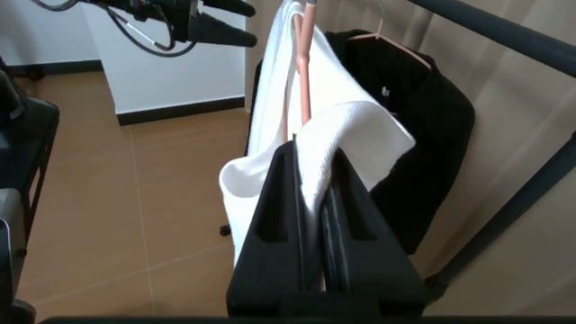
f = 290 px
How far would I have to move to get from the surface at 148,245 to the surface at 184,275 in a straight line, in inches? Around 8.8 in.
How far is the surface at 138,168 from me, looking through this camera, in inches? Approximately 61.9 in.
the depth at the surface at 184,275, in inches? Maybe 46.7 in.
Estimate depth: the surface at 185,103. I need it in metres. 1.955 m or so.
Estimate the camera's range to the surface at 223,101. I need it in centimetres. The camera is 203.8 cm from the surface at 223,101.
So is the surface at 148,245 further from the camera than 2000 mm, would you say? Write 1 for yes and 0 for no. 0
